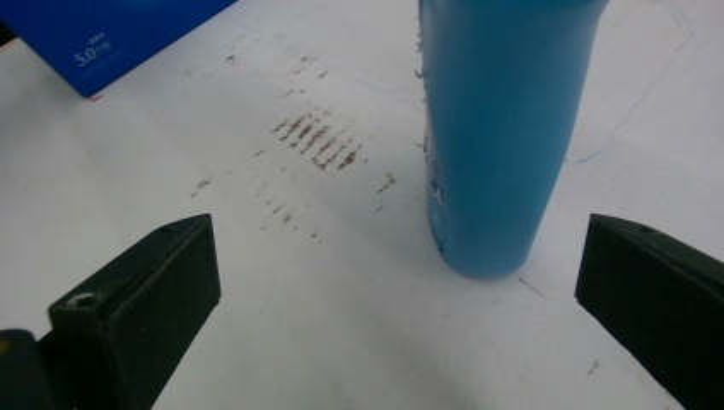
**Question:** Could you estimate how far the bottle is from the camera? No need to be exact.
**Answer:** Approximately 109 millimeters.

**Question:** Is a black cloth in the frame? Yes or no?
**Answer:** No.

